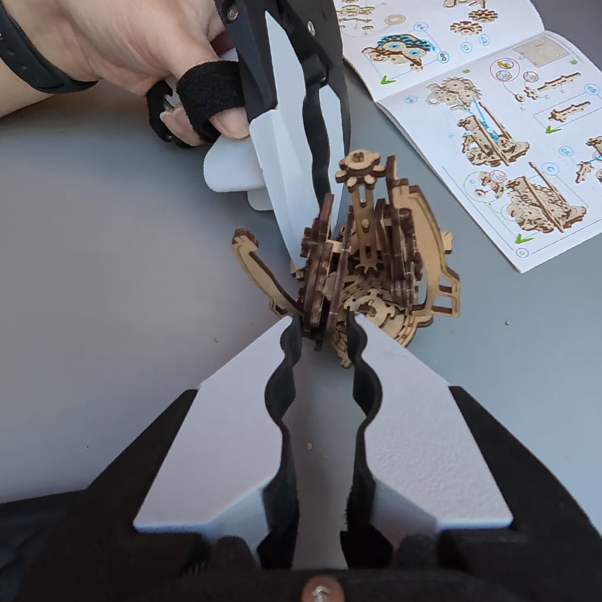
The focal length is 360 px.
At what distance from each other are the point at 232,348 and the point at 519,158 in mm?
204

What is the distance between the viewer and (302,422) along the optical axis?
16.3cm

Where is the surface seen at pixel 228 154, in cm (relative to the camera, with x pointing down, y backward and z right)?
(-6.8, -19.2, -3.4)

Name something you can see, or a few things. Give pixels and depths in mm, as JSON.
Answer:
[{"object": "model", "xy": [369, 261], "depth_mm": 147}, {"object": "open instruction booklet", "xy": [528, 111], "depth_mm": 238}]

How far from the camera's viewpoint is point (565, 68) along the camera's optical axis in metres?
0.251

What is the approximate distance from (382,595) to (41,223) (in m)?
0.273

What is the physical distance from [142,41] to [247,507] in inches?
8.59

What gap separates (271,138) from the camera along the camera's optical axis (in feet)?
0.533

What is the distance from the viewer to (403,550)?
0.052 m

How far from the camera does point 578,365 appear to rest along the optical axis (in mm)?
159

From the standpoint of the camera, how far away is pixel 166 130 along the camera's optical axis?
9.47 inches

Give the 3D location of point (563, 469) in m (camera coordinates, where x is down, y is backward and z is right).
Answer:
(0.073, -0.139, 0.114)

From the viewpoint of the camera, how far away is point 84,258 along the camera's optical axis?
22.6 centimetres

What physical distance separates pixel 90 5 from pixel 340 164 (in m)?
0.157

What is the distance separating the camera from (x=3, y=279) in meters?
0.225
